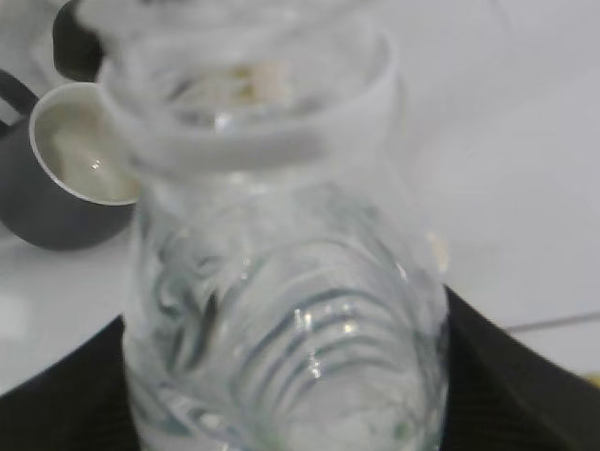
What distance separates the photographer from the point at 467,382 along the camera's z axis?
82mm

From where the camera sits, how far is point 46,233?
10.30 inches

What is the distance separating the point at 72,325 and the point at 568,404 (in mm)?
284

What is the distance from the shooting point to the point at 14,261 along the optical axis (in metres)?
0.274

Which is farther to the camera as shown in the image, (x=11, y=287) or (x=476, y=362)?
(x=11, y=287)

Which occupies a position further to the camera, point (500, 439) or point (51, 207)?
point (51, 207)

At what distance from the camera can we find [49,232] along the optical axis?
0.261 meters

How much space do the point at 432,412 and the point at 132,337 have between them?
6.4 centimetres

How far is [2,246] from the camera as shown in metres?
0.272

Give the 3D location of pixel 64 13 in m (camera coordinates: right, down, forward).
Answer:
(-0.166, -0.149, 0.325)

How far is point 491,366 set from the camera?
3.02 inches

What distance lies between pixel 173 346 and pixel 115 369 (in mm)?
28

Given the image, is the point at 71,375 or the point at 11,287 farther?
the point at 11,287

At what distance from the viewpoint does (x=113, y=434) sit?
0.241 feet

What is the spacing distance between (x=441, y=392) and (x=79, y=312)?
0.256 metres

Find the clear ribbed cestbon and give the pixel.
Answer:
(282,312)

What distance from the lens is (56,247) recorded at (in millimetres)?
276

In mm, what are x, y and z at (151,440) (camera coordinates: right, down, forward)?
(-29, 42, 93)
